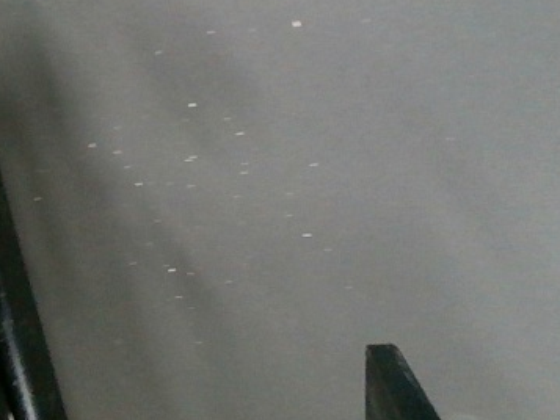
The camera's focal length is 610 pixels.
> Taking depth into account, what's the distance between the spot at pixel (501, 108) and the spot at pixel (30, 257)?
around 23.8 cm
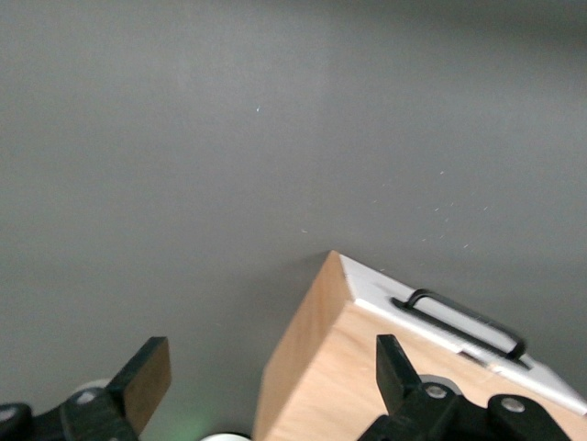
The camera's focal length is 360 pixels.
> Taking depth into account, what's the distance between the spot at pixel (356, 131) and the spot at pixel (106, 130)?
around 39.3 cm
